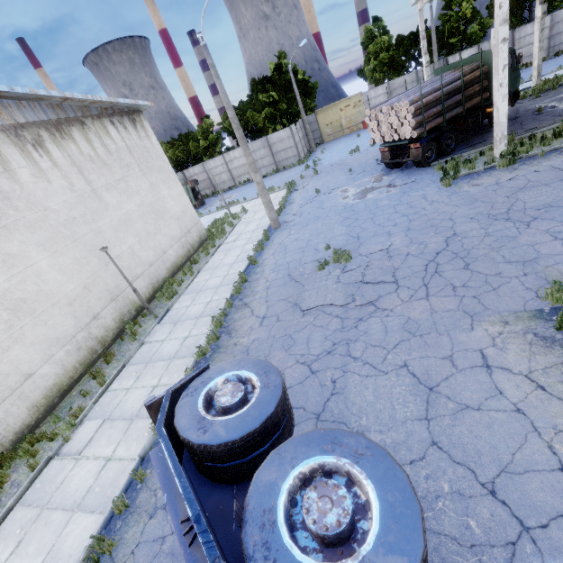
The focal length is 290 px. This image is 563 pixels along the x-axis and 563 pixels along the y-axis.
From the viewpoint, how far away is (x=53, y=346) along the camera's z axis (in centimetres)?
954

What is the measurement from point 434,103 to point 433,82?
82.3 inches

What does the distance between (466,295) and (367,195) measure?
9542mm

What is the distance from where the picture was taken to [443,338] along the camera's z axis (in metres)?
6.12

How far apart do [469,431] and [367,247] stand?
6.98 metres

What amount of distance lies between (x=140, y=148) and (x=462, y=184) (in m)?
15.6

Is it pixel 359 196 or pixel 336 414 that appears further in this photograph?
pixel 359 196

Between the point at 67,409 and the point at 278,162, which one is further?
the point at 278,162

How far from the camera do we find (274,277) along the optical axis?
11.2m

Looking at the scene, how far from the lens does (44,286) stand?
964 cm

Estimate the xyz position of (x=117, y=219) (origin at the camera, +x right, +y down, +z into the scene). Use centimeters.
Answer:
(-732, -279, 1290)

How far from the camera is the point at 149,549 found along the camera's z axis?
4.78m

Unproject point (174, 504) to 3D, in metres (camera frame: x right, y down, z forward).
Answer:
(-1.09, 2.28, 2.95)

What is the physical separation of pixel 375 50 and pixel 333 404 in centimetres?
4736

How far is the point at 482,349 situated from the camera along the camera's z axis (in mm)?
5593

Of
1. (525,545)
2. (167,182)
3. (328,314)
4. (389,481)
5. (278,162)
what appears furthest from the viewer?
(278,162)

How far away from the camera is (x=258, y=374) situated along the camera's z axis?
3.48 meters

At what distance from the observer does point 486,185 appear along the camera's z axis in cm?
1123

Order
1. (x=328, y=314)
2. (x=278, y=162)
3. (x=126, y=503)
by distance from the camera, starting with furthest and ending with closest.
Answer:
(x=278, y=162) > (x=328, y=314) > (x=126, y=503)

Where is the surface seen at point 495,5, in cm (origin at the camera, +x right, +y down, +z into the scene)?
(793, -1020, 1062)

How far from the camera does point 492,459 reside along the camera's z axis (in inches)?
162

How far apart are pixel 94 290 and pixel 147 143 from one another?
905 centimetres

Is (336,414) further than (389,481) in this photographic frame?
Yes
